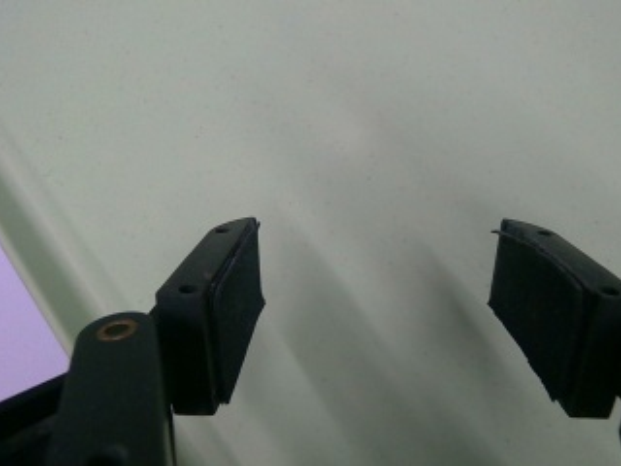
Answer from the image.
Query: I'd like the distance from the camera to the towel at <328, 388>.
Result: No towel in view, so I can't say.
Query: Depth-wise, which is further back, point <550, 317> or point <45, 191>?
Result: From the camera's viewpoint, the farther of point <550, 317> and point <45, 191> is point <45, 191>.
